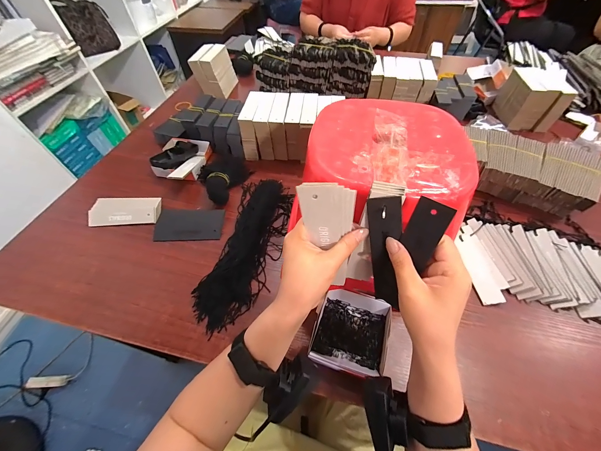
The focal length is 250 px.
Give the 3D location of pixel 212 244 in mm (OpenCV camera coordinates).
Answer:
(-171, 36, 488)

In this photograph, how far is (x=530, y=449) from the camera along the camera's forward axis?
30.4cm

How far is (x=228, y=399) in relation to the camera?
0.261 metres

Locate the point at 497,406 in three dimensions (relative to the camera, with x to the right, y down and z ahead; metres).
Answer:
(0.256, 0.236, 0.330)

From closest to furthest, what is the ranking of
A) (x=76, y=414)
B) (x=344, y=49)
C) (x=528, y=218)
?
1. (x=528, y=218)
2. (x=344, y=49)
3. (x=76, y=414)

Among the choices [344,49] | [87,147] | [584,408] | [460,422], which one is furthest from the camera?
[87,147]

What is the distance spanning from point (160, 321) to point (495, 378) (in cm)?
49.1

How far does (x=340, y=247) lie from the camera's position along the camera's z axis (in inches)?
9.65

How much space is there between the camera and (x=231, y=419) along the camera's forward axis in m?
0.271

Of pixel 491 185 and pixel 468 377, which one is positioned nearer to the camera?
pixel 468 377

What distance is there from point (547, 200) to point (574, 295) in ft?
0.654

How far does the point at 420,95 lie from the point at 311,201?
643 millimetres

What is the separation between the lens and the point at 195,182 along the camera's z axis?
1.906 feet

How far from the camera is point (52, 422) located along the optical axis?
0.906m

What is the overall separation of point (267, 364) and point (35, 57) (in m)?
1.520

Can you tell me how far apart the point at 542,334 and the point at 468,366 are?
0.437ft

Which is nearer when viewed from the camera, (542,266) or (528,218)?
(542,266)

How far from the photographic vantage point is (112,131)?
150.2cm

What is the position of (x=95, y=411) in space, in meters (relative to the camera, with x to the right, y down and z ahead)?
(-0.753, 0.686, 0.931)

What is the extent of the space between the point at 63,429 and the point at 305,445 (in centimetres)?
102.8

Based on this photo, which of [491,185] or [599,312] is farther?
[491,185]

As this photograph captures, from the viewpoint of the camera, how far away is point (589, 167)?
485 mm

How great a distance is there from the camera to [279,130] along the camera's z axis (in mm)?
559
